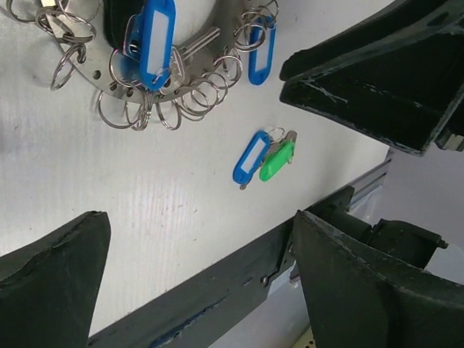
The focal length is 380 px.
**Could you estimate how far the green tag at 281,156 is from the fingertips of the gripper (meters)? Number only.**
0.235

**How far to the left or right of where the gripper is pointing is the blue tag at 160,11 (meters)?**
left 0.021

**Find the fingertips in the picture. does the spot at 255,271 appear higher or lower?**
lower

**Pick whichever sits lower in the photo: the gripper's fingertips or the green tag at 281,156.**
the gripper's fingertips

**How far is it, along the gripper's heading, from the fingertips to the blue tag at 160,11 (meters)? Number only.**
0.105

